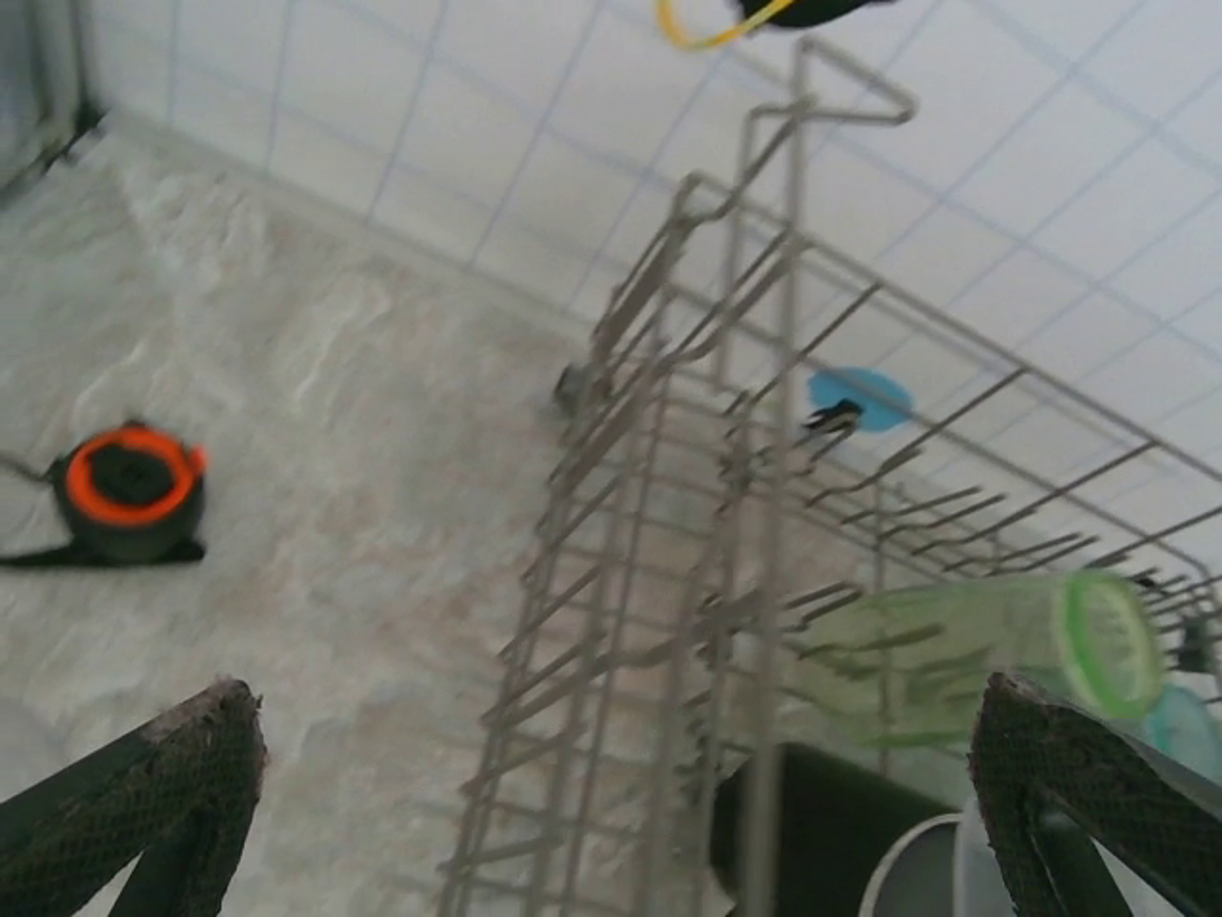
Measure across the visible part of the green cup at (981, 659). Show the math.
True span ≈ 18.3 cm
Edges: (785, 685), (1158, 637)
Span in the image = √((1158 − 785)² + (685 − 637)²) = 376 px
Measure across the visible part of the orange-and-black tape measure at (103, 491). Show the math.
True span ≈ 5.8 cm
Edges: (103, 430), (103, 566)
Span in the image = 566 − 430 = 136 px
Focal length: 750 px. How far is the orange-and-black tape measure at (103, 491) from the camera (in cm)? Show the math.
Distance = focal length × true span / span in the image = 750 × 5.8 / 136 = 32.0 cm
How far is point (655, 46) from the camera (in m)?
0.398
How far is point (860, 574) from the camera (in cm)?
52.2
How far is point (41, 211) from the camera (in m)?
0.391
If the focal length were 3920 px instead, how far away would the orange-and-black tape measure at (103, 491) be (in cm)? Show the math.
Distance = focal length × true span / span in the image = 3920 × 5.8 / 136 = 167.2 cm
